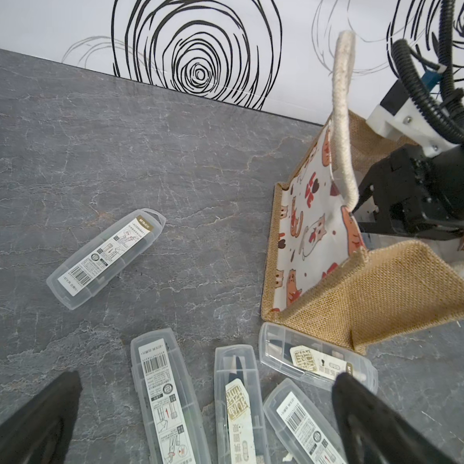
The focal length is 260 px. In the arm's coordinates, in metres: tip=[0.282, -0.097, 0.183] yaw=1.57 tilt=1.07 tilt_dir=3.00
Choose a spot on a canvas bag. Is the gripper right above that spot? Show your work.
Canvas bag: pixel (352, 295)
Spot straight below the gripper: (158, 402)
Offset right in the image ≈ 0.197 m
Offset up in the image ≈ 0.094 m
Image right, in the arm's axes = (cos(yaw), sin(yaw)) = (cos(1.57), sin(1.57)) = (0.001, 1.000)
Image up, in the arm's axes = (-sin(yaw), cos(yaw)) = (-1.000, 0.001)
Move = offset right × image right + offset up × image up = 0.197 × (0.001, 1.000) + 0.094 × (-1.000, 0.001) = (-0.094, 0.197) m
Goal = tip + move = (0.282, -0.097) + (-0.094, 0.197) = (0.188, 0.100) m
Distance to move = √((-0.094)² + 0.197²) = 0.218 m
Lined up (within 0.02 m)? 0.218 ≥ 0.02, so no
